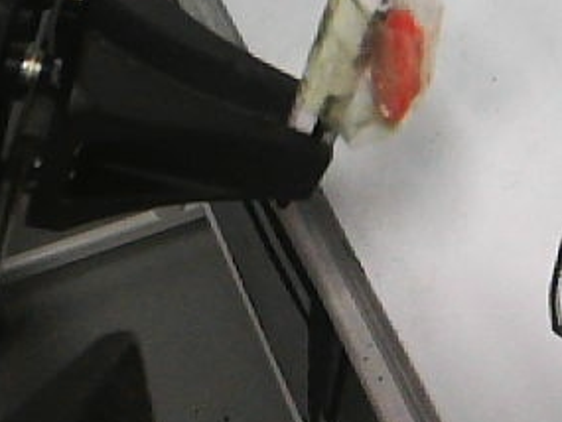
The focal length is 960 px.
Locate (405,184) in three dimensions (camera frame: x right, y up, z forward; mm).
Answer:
(42, 9, 325)

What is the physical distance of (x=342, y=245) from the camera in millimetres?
346

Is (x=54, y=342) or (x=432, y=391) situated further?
(x=54, y=342)

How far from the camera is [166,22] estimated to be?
0.244 m

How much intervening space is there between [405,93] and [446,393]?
0.407ft

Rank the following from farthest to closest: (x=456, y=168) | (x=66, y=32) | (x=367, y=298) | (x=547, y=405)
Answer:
1. (x=367, y=298)
2. (x=456, y=168)
3. (x=547, y=405)
4. (x=66, y=32)

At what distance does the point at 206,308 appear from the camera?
1.333 m

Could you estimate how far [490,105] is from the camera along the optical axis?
0.300 m

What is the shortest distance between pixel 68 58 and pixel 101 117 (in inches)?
0.70

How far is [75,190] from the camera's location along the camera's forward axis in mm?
238

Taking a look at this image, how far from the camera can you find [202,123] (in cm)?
23.1

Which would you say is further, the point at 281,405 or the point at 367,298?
the point at 281,405

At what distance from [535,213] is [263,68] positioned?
95 mm

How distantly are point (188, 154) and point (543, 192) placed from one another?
0.111 m

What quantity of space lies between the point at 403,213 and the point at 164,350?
101.9 centimetres

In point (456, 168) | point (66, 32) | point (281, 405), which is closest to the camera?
point (66, 32)

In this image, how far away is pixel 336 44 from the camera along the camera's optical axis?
0.220m

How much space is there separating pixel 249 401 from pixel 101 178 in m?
1.057

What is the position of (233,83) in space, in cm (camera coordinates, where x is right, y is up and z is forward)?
(-1.2, 3.2, 24.8)

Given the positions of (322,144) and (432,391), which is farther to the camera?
(432,391)

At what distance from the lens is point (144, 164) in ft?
0.779

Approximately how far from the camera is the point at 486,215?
29.9 centimetres

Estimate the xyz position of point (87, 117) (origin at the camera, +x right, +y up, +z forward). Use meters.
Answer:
(-0.042, 0.021, 0.219)
